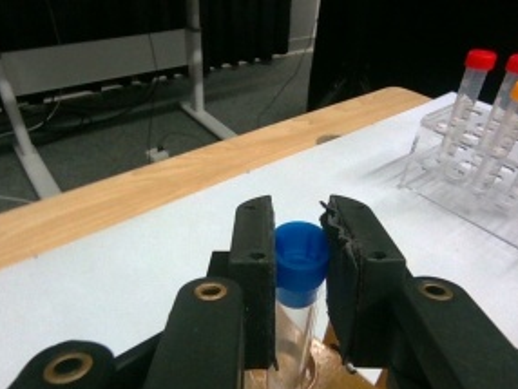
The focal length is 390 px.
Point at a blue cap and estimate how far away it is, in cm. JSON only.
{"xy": [301, 239], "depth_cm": 9.2}
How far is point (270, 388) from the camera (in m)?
0.118
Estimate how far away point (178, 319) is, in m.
0.064
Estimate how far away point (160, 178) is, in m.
0.412
